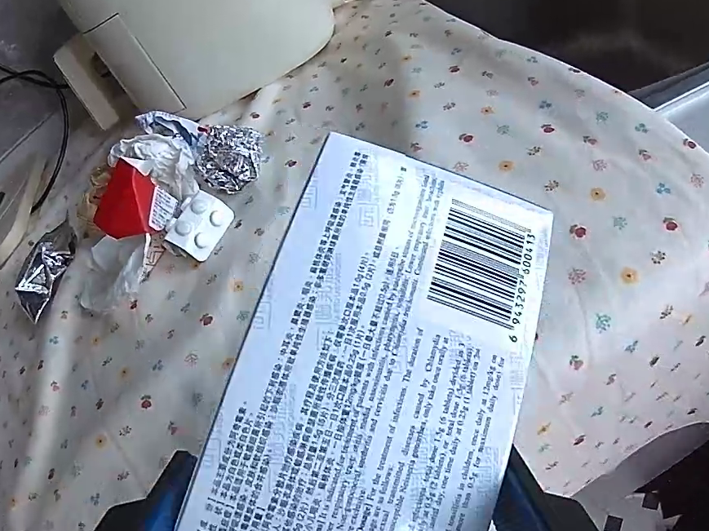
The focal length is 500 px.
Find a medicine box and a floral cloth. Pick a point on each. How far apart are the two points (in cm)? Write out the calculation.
Medicine box: at (374, 359), depth ~ 10.4 cm
Floral cloth: at (627, 220), depth ~ 19.9 cm
Offset in the image plane ~ 13.5 cm
Depth offset = 19.9 - 10.4 = 9.5 cm
Straight-line distance = sqrt(offset in the image plane**2 + depth offset**2) = sqrt(13.5**2 + 9.5**2) = 16.5 cm
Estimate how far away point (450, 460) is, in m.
0.101
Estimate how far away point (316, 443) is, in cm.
9.8
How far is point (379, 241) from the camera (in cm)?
11.1
